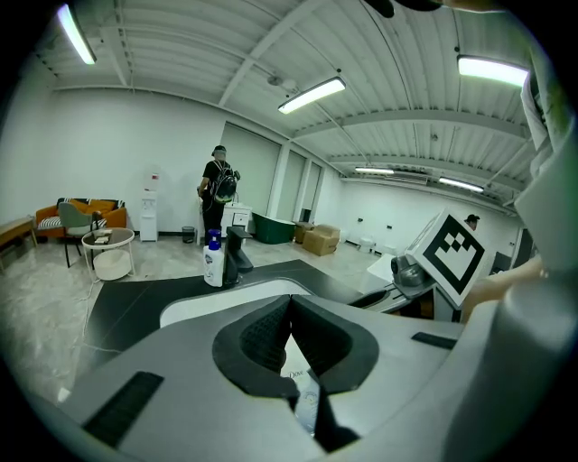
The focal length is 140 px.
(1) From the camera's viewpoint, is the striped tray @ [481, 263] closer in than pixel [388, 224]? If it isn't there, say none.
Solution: none
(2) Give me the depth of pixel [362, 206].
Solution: approximately 15.8 feet
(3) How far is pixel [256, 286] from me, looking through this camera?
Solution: approximately 1.5 feet
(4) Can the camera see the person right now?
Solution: yes
